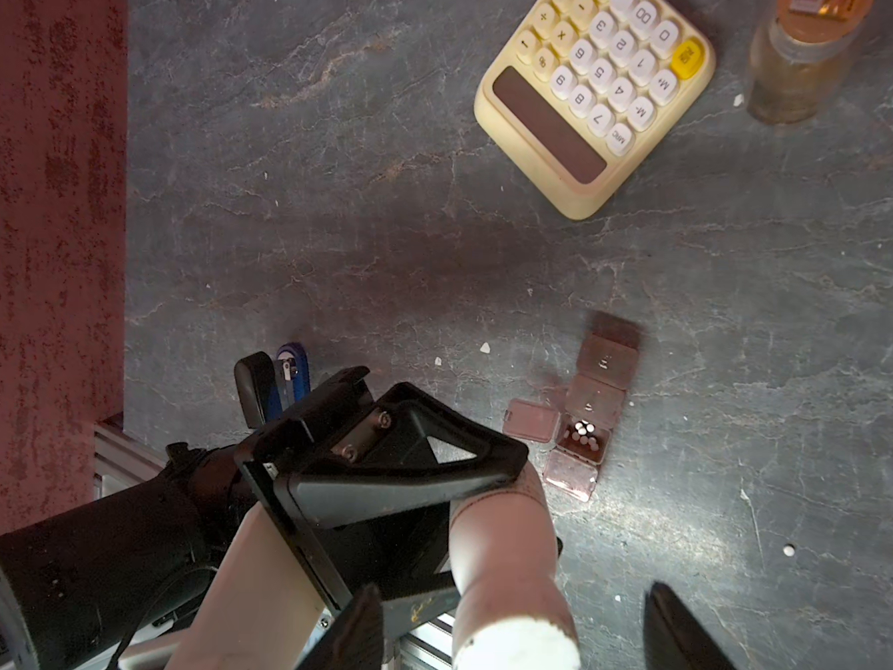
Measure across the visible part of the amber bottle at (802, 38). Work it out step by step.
Actual size ≈ 4.3 cm
Opposite edges: (764, 23), (849, 58)
Size in the image = √((849 − 764)² + (58 − 23)²) = 92 px
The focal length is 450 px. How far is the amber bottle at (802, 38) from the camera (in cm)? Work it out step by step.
Distance = focal length × actual size / size in the image = 450 × 4.3 / 92 = 21.0 cm
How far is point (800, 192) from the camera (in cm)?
28.3
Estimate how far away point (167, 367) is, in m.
0.553
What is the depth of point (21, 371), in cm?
54.7
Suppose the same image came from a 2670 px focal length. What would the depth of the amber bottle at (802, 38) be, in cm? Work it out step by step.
Distance = focal length × actual size / size in the image = 2670 × 4.3 / 92 = 124.8 cm
